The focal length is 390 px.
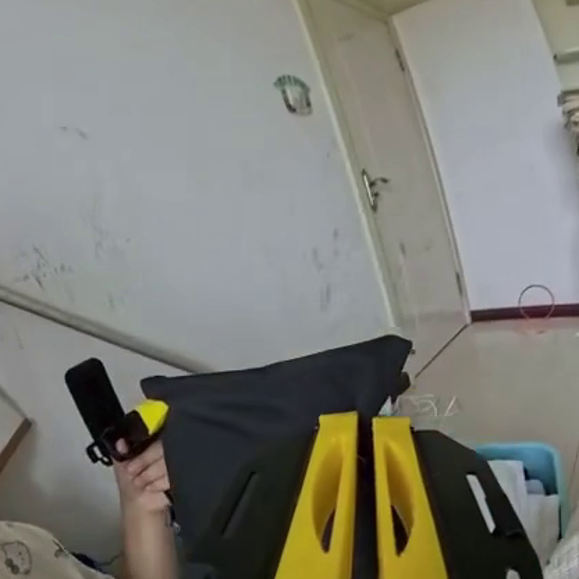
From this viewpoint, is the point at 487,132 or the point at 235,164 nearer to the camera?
the point at 235,164

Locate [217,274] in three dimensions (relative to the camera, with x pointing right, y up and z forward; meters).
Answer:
(-0.279, 0.064, 1.570)

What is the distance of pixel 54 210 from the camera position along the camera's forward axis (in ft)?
3.962

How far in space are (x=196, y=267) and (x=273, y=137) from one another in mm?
766

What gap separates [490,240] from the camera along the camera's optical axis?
278.3 centimetres

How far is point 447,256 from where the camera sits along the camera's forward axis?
9.323 ft

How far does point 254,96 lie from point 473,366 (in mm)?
1907

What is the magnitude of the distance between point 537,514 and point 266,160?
171.3cm

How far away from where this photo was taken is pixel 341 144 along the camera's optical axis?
85.33 inches

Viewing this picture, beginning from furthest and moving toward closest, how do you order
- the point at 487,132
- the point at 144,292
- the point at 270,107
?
the point at 487,132 → the point at 270,107 → the point at 144,292

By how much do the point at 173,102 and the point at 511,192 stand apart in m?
2.264

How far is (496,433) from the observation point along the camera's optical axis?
146.4cm

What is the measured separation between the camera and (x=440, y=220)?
9.252 feet

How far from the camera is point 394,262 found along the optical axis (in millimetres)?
2350

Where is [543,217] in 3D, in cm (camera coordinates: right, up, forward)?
(173.7, 62.6, 246.5)

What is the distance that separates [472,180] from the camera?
2771 millimetres

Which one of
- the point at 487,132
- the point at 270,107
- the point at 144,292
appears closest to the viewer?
the point at 144,292

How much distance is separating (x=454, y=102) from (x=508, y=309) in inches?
64.92

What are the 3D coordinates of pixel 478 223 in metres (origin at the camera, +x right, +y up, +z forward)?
(1.389, 0.573, 2.822)

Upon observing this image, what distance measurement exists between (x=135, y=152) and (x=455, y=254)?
238.1 centimetres

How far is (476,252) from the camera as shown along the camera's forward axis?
288.8 cm

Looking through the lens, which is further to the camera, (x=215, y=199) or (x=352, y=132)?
(x=352, y=132)

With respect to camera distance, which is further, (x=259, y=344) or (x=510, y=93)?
(x=510, y=93)
